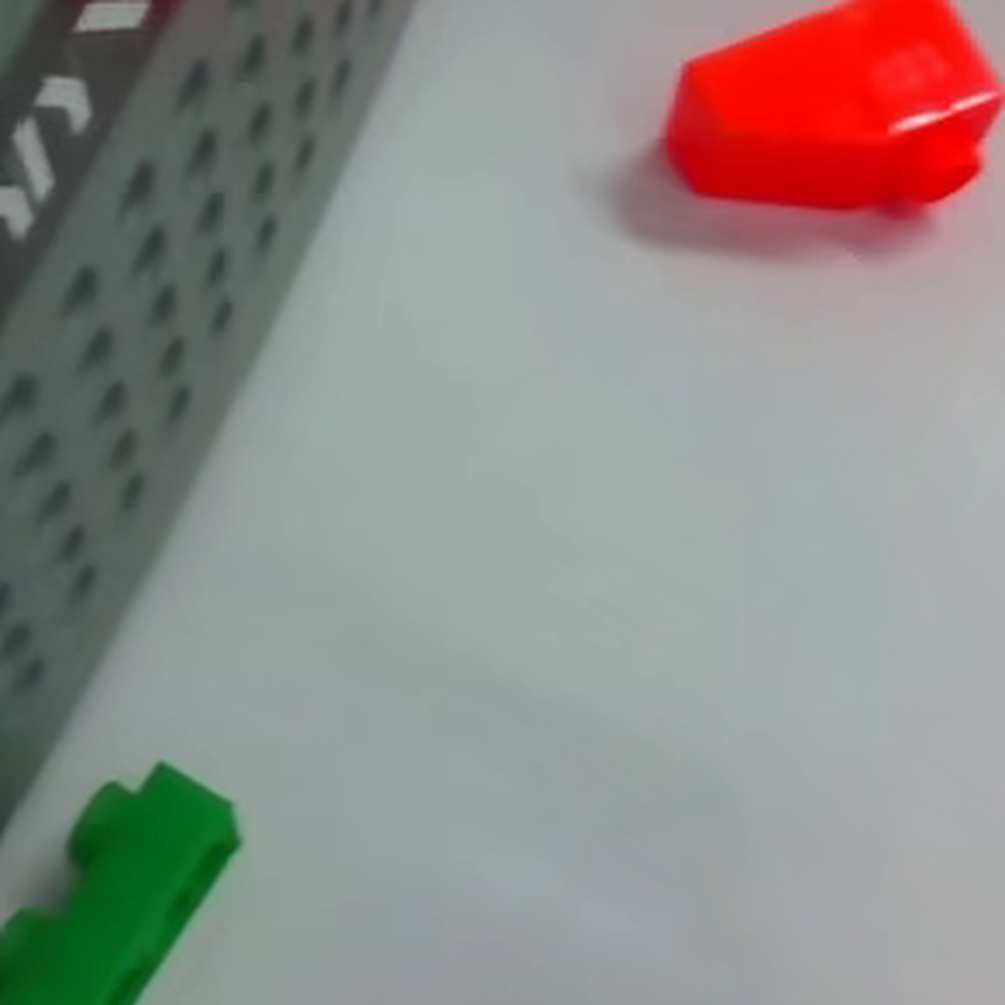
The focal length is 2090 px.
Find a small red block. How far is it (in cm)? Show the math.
Location: (865, 104)
Edge pixels: (797, 21), (869, 207)
Apparent size = √((869 - 797)² + (207 - 21)²) = 199 px
Real size ≈ 2.3 cm
Depth = focal length · real size / apparent size = 2090 · 2.3 / 199 = 24.2 cm
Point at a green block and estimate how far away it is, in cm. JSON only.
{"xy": [70, 975], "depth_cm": 20.8}
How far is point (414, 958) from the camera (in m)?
0.220
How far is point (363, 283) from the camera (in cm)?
25.1
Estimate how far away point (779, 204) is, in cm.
25.1
